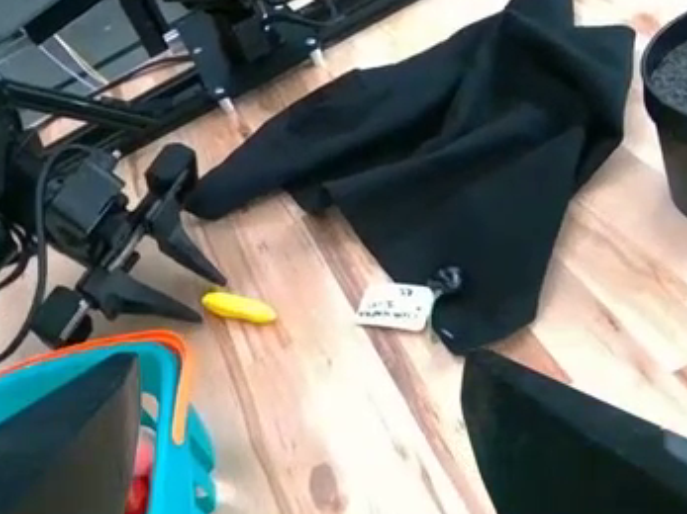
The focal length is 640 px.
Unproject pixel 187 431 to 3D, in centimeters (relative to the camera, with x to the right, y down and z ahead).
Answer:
(-8.1, 9.1, 32.4)

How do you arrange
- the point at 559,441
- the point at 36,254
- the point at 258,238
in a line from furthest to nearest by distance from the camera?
the point at 258,238 > the point at 36,254 > the point at 559,441

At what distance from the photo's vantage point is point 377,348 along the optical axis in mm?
433

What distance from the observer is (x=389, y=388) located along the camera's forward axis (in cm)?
41.1

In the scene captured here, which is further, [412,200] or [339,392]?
[412,200]

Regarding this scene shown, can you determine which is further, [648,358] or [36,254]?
[36,254]

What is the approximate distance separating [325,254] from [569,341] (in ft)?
0.61

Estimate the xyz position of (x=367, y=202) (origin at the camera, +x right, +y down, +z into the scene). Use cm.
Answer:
(1.6, -4.0, 48.3)

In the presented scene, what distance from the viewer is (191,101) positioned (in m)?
0.68

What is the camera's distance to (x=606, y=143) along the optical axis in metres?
0.47

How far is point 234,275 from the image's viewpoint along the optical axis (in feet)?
1.68

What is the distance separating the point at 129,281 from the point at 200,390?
98mm

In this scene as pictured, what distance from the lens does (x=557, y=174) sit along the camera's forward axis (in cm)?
46.7

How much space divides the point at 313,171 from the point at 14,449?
0.48 m

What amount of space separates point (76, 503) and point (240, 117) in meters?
0.62

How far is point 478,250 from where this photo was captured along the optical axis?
1.475 feet

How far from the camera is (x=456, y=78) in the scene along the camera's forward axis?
532mm

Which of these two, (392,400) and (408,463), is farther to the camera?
(392,400)

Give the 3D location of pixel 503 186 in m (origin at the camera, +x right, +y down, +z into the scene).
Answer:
(0.110, -0.049, 0.475)

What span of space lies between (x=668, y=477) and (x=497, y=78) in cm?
48.8

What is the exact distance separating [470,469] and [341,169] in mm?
268

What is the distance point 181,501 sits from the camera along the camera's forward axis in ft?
0.99

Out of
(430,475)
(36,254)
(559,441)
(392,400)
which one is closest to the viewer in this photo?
(559,441)
